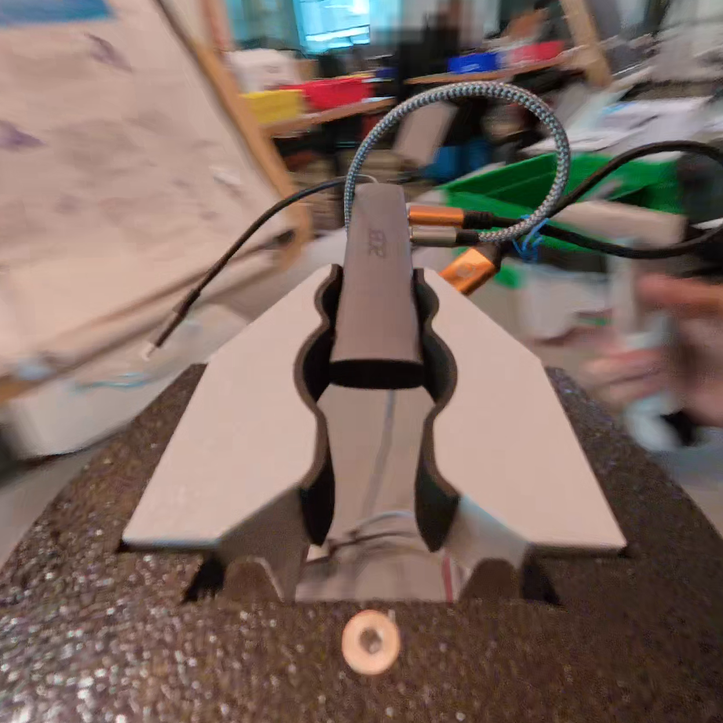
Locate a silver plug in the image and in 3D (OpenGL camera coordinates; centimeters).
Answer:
(435, 236), at (2.7, 4.6, -16.1)

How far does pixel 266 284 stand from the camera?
63.6 centimetres

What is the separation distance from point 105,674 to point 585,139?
1.355m

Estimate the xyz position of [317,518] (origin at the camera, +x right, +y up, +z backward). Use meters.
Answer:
(-0.007, -0.024, -0.077)

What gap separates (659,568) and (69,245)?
1.280ft

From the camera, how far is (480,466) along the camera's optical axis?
0.248ft

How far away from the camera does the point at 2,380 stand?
0.311 m

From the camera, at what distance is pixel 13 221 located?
0.322 meters

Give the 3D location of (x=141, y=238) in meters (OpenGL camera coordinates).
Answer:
(-0.173, 0.101, -0.368)

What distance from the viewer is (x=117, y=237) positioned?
35.8 centimetres

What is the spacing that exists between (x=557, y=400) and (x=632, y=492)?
20mm

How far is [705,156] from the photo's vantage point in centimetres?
27.9

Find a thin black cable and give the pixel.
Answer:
[234, 254]

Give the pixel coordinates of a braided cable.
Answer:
(476, 91)

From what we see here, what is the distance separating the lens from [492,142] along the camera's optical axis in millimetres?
3911

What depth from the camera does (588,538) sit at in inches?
2.60

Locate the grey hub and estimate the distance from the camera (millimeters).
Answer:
(375, 284), 124 millimeters

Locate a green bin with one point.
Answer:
[541,181]

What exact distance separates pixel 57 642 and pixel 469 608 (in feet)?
0.155
